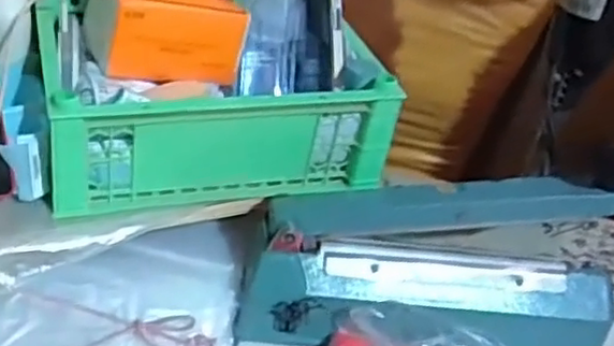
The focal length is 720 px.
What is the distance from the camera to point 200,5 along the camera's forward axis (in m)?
0.590

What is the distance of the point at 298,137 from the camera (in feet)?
1.977

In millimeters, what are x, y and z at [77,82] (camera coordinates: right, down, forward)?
(-190, -75, 577)

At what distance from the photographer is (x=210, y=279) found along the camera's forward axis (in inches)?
23.64

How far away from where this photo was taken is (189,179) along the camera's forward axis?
0.595 meters

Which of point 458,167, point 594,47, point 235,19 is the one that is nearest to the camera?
point 235,19

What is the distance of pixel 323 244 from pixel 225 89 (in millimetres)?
168

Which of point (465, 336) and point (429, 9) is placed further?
point (429, 9)

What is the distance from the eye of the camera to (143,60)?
1.948 ft

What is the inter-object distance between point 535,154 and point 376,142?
0.301 metres

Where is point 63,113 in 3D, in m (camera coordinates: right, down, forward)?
(-0.174, -0.043, 0.497)

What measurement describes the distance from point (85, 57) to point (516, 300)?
0.421m

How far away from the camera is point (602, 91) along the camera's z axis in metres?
1.105

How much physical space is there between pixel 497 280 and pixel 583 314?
7.6 cm

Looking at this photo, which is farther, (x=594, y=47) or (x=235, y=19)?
(x=594, y=47)

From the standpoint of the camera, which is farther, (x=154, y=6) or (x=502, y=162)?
(x=502, y=162)

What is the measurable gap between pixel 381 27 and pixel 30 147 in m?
0.638

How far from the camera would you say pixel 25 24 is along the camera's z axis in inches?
23.54

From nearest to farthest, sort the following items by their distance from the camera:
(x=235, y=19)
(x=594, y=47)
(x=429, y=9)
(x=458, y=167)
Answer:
(x=235, y=19) < (x=594, y=47) < (x=429, y=9) < (x=458, y=167)

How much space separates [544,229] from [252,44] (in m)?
0.319

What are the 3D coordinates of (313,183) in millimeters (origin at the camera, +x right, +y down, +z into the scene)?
(4, 9, 637)

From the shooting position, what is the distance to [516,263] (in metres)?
0.636

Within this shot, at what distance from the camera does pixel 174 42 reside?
0.594 metres
